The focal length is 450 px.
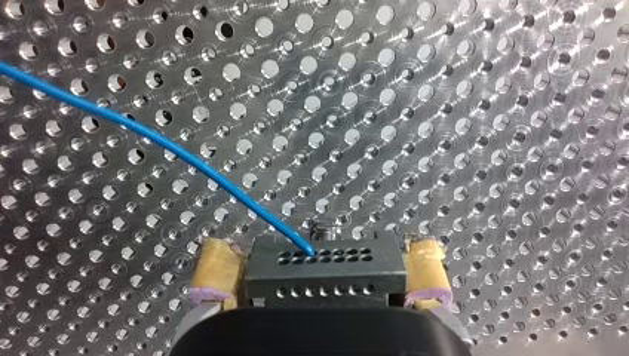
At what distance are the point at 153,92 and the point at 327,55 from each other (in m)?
0.093

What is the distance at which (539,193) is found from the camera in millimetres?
262

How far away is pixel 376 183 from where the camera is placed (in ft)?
0.848

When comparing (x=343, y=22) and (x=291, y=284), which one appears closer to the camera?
(x=291, y=284)

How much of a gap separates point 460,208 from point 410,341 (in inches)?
7.86

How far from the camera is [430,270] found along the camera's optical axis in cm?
11.2

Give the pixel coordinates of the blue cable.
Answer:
[186, 159]

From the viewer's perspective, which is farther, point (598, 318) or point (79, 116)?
point (598, 318)

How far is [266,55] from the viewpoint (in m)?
0.228

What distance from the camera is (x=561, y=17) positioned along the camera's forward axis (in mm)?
226

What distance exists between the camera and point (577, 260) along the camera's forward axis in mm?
281

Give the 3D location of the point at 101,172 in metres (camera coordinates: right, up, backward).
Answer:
(-0.120, 0.010, -0.251)

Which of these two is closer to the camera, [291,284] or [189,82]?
[291,284]

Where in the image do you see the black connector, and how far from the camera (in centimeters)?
(327, 270), 11.0 centimeters

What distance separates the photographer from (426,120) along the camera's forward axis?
0.802 feet

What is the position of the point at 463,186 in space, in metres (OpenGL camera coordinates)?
(0.085, 0.003, -0.260)

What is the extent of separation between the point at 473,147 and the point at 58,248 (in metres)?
0.250

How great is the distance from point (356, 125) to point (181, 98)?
0.094 m

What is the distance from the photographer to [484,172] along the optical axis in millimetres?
257
